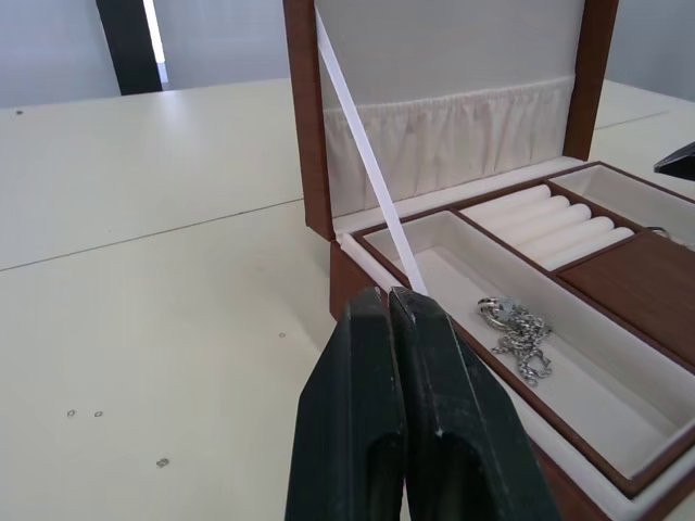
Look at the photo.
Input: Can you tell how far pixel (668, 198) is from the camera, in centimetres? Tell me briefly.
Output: Depth: 27.7 cm.
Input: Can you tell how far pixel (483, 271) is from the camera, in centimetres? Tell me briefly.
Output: Depth: 23.0 cm.
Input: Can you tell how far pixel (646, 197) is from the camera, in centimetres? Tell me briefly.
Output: Depth: 28.7 cm.
